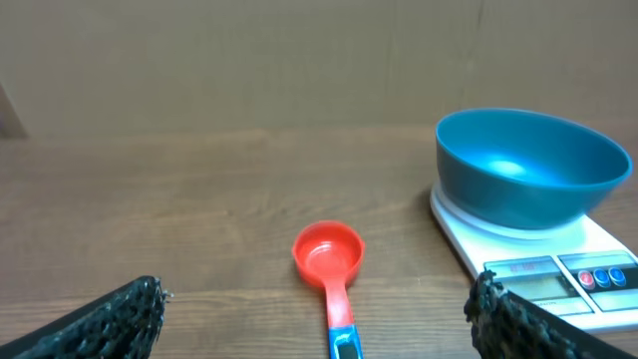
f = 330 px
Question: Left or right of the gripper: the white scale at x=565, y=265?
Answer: right

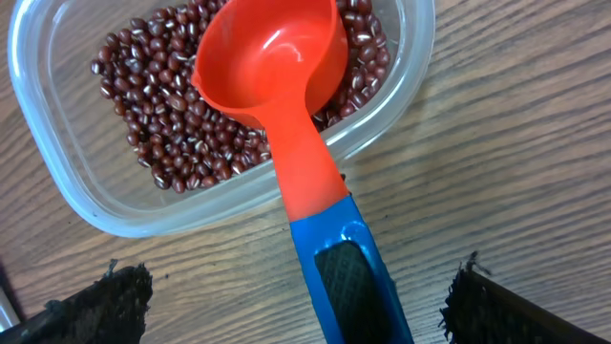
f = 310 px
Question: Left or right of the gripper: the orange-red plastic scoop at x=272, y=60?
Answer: left

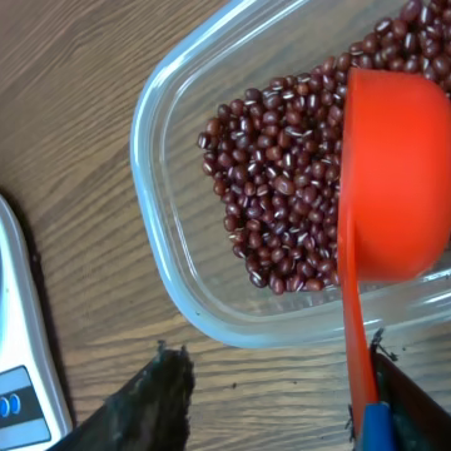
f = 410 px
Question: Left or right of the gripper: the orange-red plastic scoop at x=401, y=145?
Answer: right

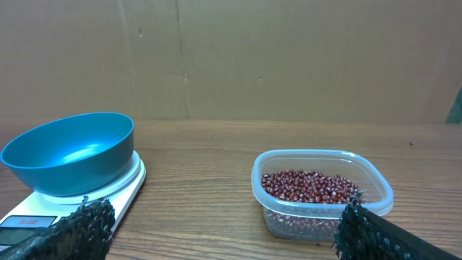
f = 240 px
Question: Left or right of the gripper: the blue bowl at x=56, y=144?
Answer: left

